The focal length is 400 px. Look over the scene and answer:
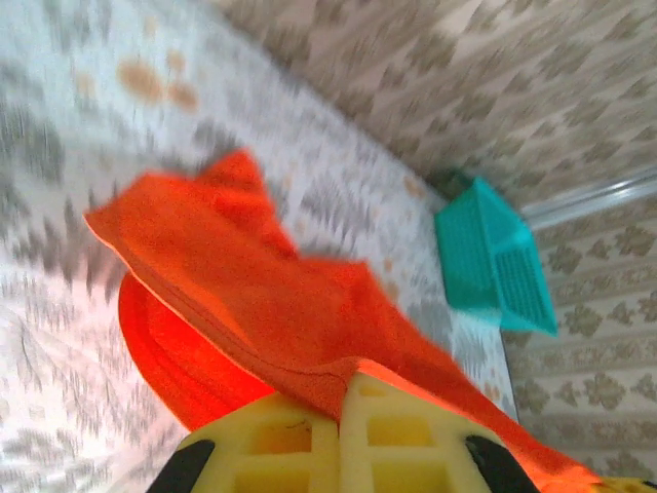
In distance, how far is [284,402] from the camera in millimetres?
76

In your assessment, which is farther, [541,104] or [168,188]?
[541,104]

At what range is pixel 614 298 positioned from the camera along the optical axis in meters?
0.81

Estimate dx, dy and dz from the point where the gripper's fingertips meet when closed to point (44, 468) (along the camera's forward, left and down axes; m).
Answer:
(0.132, 0.165, 0.092)

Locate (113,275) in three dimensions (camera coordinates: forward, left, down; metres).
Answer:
(0.287, 0.158, 0.021)

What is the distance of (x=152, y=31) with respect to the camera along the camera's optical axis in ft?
1.25

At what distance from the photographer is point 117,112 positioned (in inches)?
12.90

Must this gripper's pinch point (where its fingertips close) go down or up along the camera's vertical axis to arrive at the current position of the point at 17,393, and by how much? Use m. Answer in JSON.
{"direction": "down", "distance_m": 0.049}

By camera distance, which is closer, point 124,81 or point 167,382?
point 167,382

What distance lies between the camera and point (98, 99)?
1.042 ft

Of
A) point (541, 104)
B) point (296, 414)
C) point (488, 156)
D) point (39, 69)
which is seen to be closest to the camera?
point (296, 414)

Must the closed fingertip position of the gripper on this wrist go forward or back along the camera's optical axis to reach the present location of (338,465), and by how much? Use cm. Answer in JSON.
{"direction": "back", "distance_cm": 3.7}

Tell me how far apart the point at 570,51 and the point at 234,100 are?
1.525ft

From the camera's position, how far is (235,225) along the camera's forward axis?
0.35m

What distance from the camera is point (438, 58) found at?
0.55 meters

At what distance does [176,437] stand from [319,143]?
39.7 centimetres

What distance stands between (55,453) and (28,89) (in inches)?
9.53

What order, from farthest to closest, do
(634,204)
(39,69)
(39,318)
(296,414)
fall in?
(634,204)
(39,69)
(39,318)
(296,414)

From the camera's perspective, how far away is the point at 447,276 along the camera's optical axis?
28.55 inches

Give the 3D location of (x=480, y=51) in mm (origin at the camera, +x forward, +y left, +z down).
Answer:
(543, -204, -267)

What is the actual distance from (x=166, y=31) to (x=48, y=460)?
1.240 feet

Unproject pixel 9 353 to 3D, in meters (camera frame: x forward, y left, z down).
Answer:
(0.229, 0.186, 0.062)

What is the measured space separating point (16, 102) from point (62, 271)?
122mm

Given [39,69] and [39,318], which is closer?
[39,318]

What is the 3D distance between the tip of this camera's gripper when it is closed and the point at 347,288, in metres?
0.32

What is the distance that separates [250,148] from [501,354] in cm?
70.1

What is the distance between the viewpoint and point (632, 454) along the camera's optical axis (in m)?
0.72
